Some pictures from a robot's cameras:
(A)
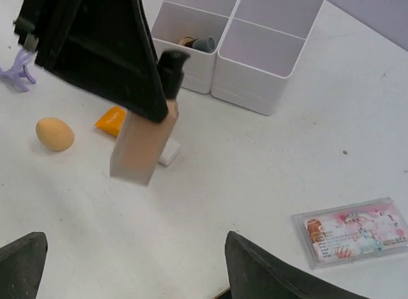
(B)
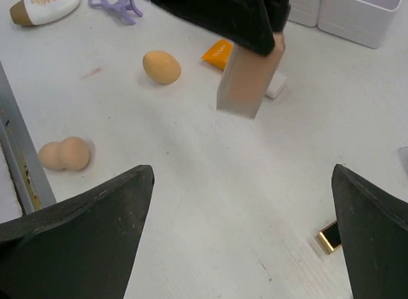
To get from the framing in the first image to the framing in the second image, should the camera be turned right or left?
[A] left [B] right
A
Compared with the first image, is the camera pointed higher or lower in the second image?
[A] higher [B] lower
B
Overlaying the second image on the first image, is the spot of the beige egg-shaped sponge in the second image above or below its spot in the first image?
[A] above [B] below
A
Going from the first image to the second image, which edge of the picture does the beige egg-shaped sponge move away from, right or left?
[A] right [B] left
B
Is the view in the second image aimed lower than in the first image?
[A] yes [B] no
A
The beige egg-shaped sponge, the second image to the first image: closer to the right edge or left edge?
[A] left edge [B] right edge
A
